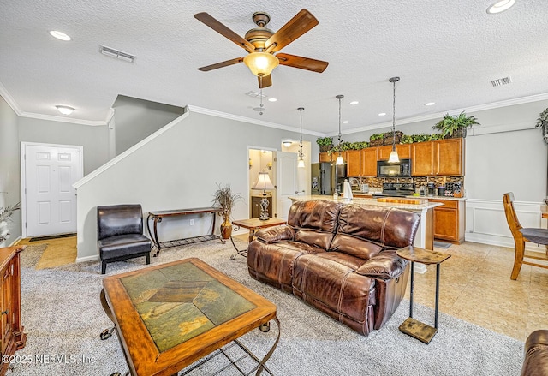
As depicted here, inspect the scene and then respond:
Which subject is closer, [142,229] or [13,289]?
[13,289]

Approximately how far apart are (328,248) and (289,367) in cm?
145

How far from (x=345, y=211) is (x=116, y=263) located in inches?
136

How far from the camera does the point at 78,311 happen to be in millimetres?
2457

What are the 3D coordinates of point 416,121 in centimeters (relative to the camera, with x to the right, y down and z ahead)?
(333, -156, 583)

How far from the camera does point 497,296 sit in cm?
278

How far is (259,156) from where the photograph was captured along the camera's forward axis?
329 inches

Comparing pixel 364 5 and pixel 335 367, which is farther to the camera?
pixel 364 5

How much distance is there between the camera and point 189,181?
5.11 metres

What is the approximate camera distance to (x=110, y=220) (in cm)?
387

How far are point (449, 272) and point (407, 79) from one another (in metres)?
2.79

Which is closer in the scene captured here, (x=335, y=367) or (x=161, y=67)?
(x=335, y=367)

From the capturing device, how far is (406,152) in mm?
5852

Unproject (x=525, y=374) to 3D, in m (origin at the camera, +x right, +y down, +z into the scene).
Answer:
(1.05, 0.78, 1.04)

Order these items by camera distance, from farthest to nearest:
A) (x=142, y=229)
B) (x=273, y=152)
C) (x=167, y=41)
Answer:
(x=273, y=152) > (x=142, y=229) > (x=167, y=41)

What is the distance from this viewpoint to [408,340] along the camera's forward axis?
6.64 feet

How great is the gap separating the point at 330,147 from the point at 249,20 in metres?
5.51

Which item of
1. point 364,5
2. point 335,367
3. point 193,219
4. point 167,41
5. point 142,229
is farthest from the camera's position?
point 193,219

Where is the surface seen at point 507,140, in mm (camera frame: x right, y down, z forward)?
(4355, -895, 4664)

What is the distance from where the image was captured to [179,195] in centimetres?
499

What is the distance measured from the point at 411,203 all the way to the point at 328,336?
2.67 m

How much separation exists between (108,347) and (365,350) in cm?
198

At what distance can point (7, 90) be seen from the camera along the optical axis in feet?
13.1
